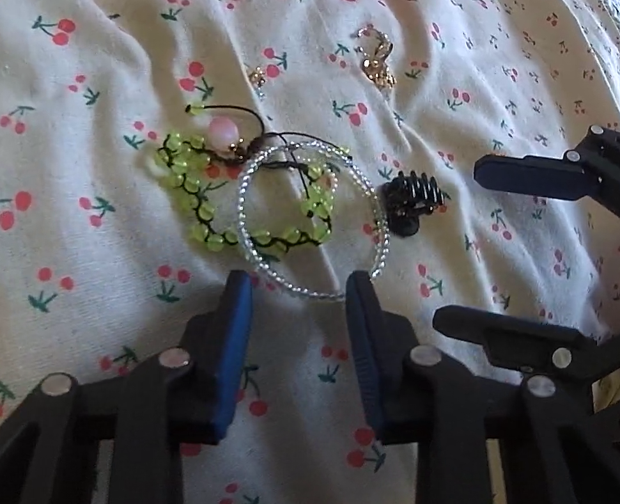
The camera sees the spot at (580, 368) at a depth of 100 mm.
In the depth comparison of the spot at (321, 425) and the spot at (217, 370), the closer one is the spot at (217, 370).
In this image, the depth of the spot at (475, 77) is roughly 204 mm.
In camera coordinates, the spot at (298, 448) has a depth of 118 mm.
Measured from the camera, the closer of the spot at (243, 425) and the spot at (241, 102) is the spot at (243, 425).
